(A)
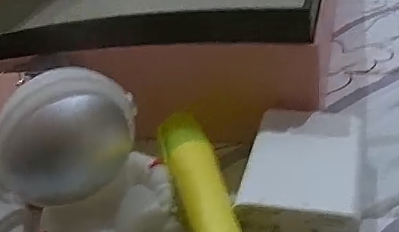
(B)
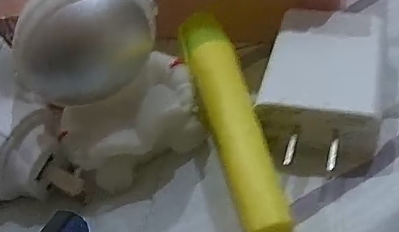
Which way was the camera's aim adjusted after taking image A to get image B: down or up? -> Down
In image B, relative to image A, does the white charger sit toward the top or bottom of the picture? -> Top
